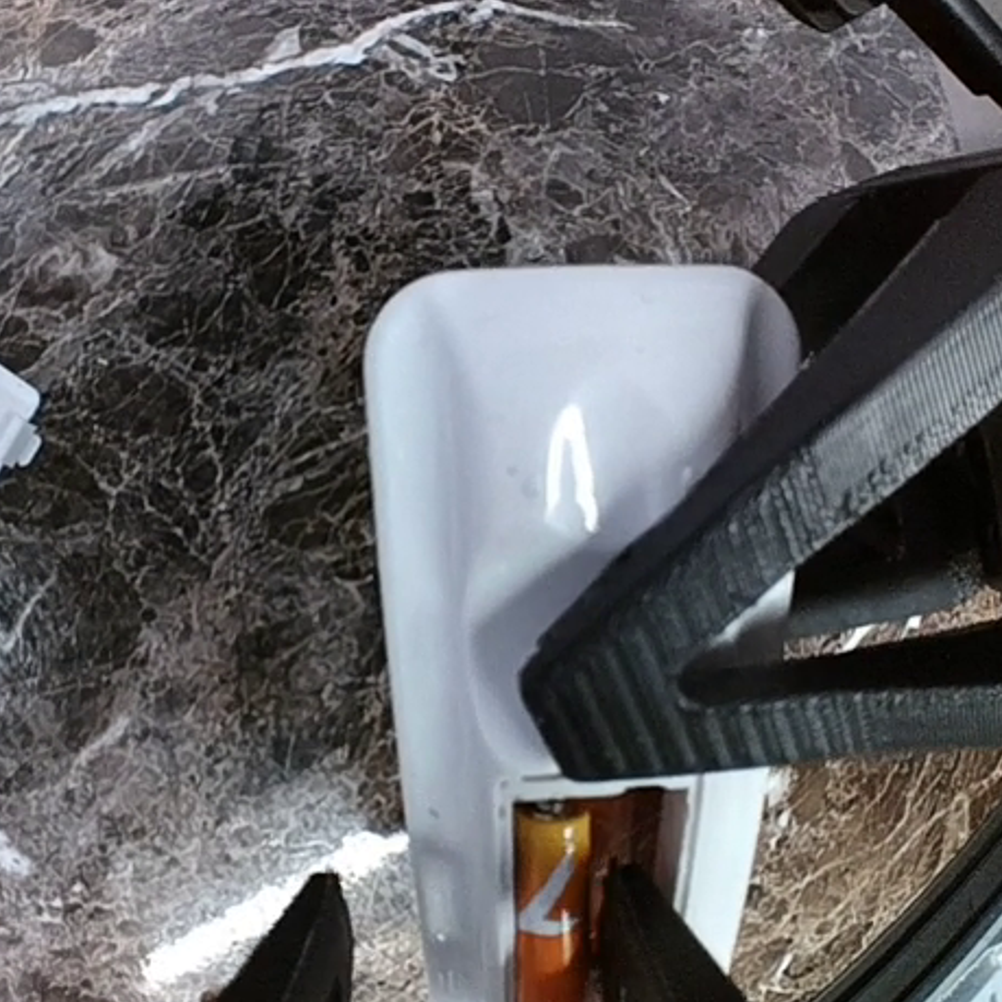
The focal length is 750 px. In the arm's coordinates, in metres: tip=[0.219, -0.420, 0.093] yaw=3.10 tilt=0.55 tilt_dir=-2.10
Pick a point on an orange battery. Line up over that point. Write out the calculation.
Orange battery: at (553, 830)
Going straight down, the gripper lands at: (478, 902)
Gap right in the image ≈ 0.006 m
Gap up in the image ≈ 0.013 m
Image right, in the arm's axes = (cos(yaw), sin(yaw)) = (cos(3.10), sin(3.10)) = (-0.999, 0.042)
Image up, in the arm's axes = (-sin(yaw), cos(yaw)) = (-0.042, -0.999)
Move = gap right × image right + gap up × image up = 0.006 × (-0.999, 0.042) + 0.013 × (-0.042, -0.999) = (-0.007, -0.013) m
Target = tip + move = (0.219, -0.420) + (-0.007, -0.013) = (0.212, -0.433) m
Distance to move = √((-0.007)² + (-0.013)²) = 0.015 m
Lined up already (within 0.02 m)? 0.015 < 0.02, so yes
